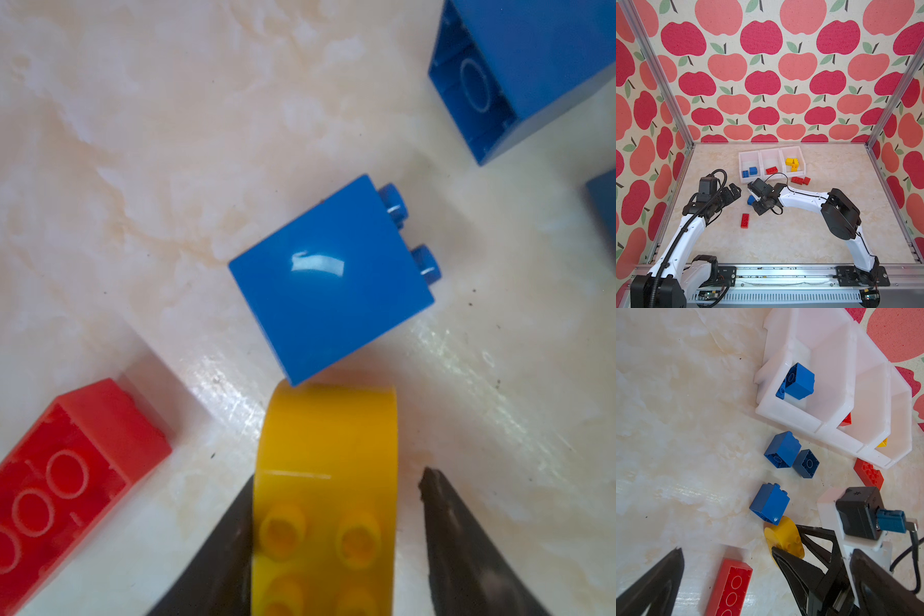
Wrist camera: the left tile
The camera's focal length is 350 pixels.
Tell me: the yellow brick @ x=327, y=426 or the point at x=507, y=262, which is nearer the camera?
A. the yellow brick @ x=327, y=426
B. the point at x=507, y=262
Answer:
A.
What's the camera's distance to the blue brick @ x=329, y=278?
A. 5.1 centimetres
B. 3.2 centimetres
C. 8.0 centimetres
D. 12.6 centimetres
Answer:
C.
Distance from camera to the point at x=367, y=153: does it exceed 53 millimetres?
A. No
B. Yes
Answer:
B.
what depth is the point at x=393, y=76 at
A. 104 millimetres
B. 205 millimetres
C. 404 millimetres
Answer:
A.
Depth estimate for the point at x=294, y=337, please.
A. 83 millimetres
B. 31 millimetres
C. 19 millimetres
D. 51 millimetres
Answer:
A.
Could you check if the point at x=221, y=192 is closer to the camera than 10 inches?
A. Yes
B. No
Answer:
A.
